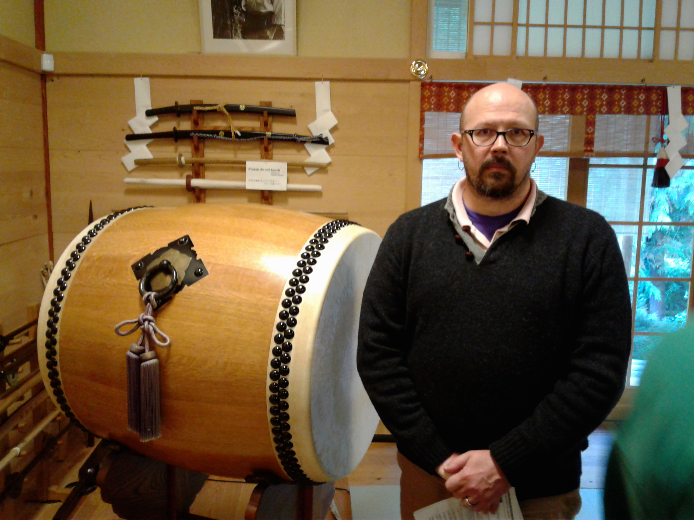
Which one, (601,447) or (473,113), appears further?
(601,447)

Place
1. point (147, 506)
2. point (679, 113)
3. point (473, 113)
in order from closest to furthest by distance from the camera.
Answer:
point (473, 113), point (147, 506), point (679, 113)

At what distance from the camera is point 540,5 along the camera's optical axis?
251 cm

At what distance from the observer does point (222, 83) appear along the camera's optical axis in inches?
97.3

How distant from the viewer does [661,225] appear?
2.76 metres

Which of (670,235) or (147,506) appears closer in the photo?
(147,506)

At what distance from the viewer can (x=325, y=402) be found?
1219 mm

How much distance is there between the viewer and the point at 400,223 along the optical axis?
1226mm

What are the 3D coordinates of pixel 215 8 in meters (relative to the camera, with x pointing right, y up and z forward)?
(-0.68, 1.30, 2.41)

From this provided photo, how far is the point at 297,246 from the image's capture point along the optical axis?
1303mm

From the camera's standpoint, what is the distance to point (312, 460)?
1.21 meters

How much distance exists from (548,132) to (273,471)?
7.20 ft

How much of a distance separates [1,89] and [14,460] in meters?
1.66

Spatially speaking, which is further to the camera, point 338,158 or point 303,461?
point 338,158

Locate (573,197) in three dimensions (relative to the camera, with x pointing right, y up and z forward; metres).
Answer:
(1.33, 0.37, 2.73)

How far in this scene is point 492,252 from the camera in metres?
1.08

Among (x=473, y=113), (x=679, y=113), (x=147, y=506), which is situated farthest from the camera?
(x=679, y=113)

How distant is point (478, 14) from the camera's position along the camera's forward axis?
2.49 metres

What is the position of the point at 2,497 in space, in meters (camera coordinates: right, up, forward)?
(-1.30, -0.89, 1.76)

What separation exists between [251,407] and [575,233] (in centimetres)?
88

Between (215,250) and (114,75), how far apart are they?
5.70 feet

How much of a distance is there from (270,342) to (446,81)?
1899 millimetres

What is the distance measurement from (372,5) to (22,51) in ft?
5.73
